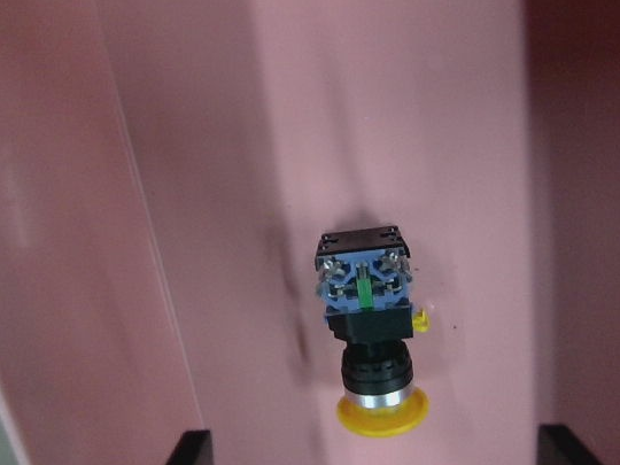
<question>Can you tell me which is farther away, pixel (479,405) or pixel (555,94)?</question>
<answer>pixel (479,405)</answer>
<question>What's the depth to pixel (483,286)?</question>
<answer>225 mm</answer>
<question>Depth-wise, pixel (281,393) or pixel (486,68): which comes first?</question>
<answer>pixel (486,68)</answer>
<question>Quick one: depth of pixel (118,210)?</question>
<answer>206 mm</answer>
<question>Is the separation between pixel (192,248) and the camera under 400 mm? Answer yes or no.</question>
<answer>yes</answer>
